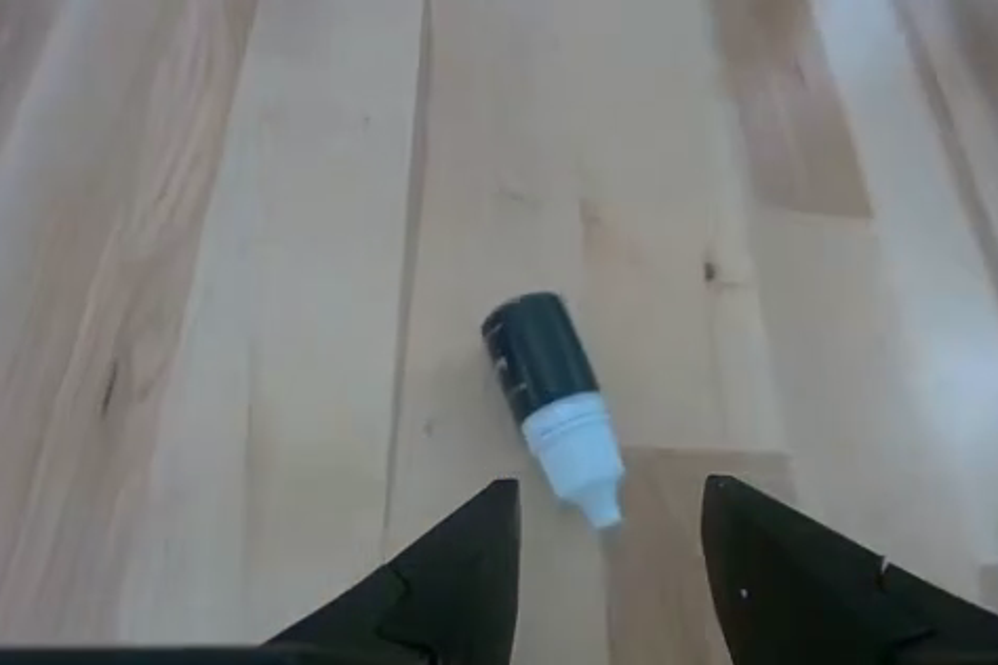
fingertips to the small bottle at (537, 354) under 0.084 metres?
yes

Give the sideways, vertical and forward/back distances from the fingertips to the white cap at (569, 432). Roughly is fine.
left 0.01 metres, up 0.00 metres, forward 0.03 metres

